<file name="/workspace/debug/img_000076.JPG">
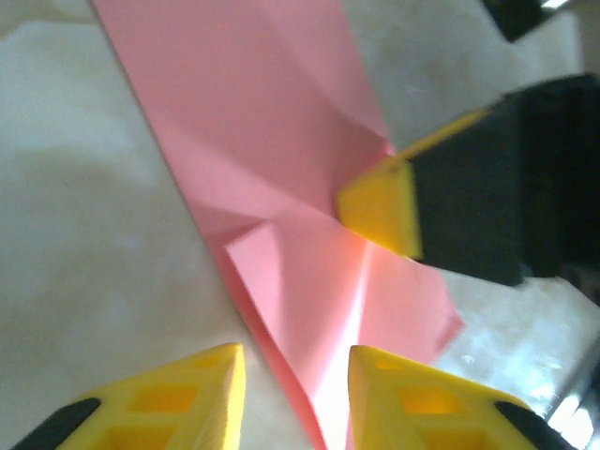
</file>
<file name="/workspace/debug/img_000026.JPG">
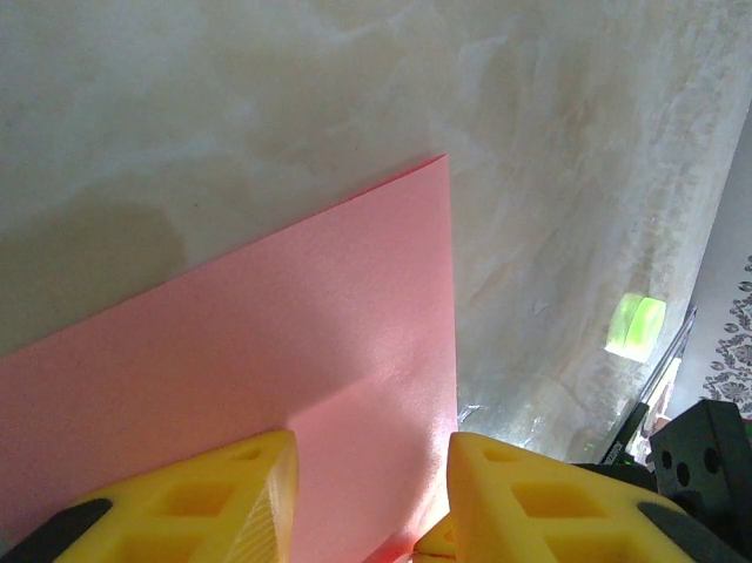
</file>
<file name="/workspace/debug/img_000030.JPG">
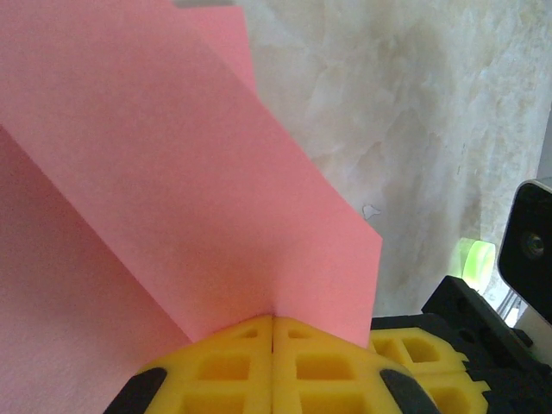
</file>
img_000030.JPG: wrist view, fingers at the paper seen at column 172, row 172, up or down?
Up, as the camera sees it.
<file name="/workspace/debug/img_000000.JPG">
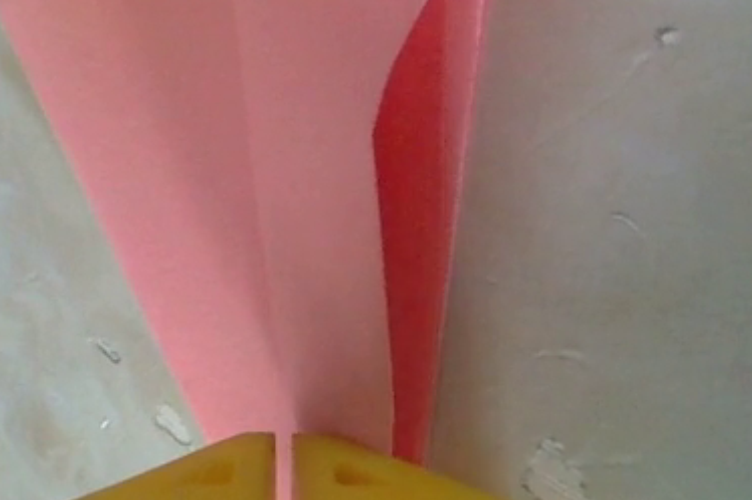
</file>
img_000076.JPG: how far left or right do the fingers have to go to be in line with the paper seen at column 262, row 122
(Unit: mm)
13 mm left, more or less.
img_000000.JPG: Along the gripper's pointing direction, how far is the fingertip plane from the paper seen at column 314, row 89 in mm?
About 20 mm.
